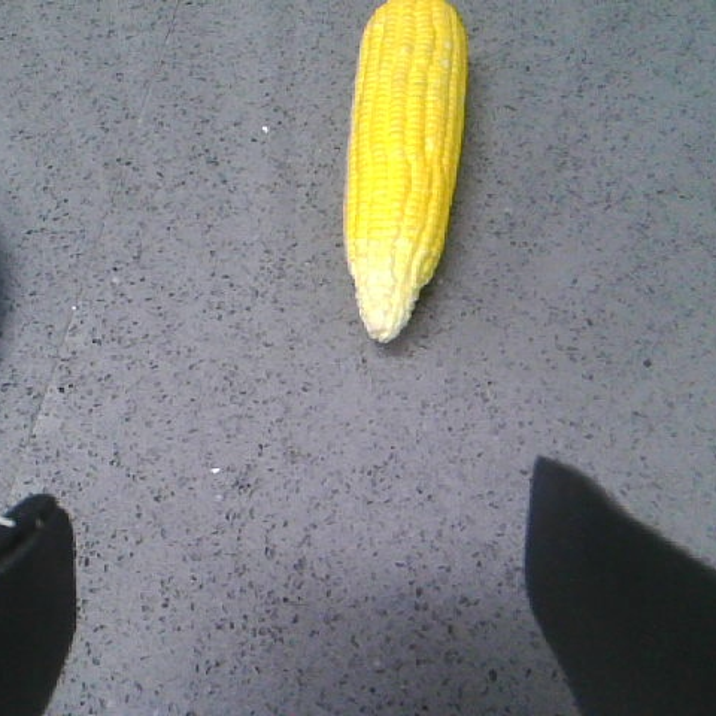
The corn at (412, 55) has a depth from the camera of 12.9 in.
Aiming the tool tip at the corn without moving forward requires 1.9 in right and 2.9 in up.
